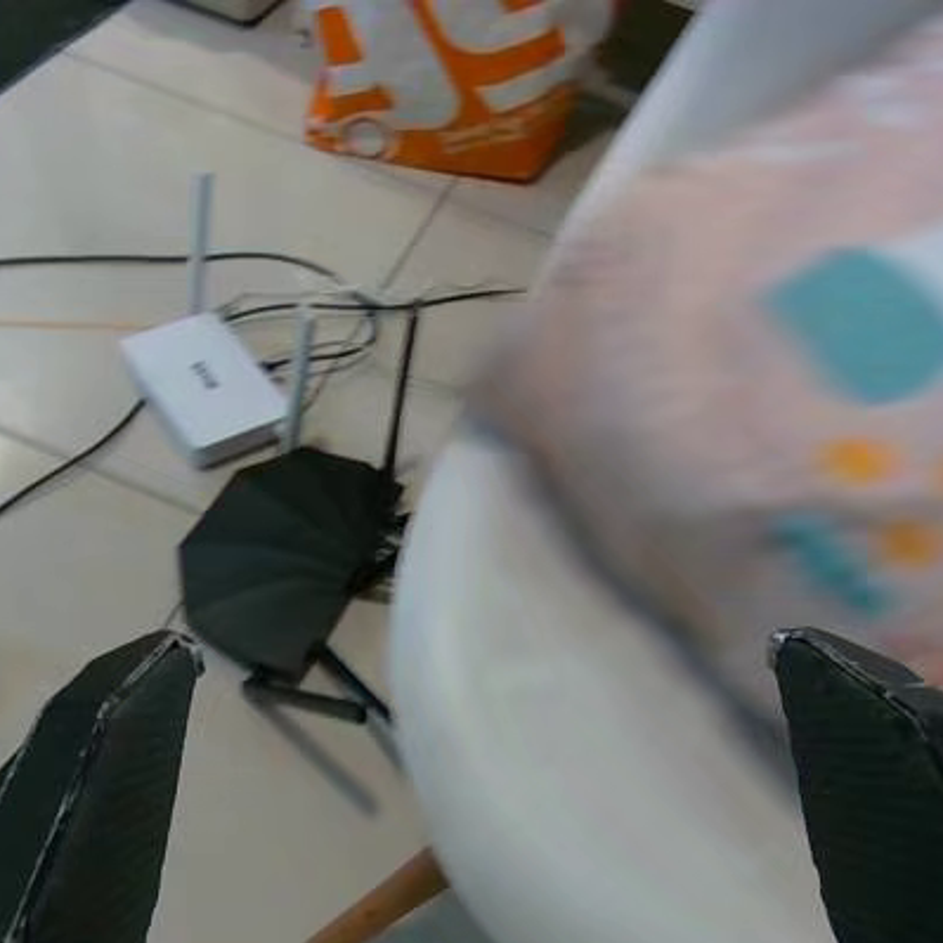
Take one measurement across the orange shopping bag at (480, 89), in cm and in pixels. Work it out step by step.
Real size ≈ 29.4 cm
Edges: (315, 89), (573, 89)
Apparent size = 573 - 315 = 258 px
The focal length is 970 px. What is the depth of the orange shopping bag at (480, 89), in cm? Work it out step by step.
Distance = focal length * real size / apparent size = 970 * 29.4 / 258 = 110.5 cm
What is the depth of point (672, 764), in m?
0.332
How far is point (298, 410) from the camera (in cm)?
84.7
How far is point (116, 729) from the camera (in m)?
0.087
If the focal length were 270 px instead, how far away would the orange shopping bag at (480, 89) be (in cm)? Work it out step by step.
Distance = focal length * real size / apparent size = 270 * 29.4 / 258 = 30.8 cm
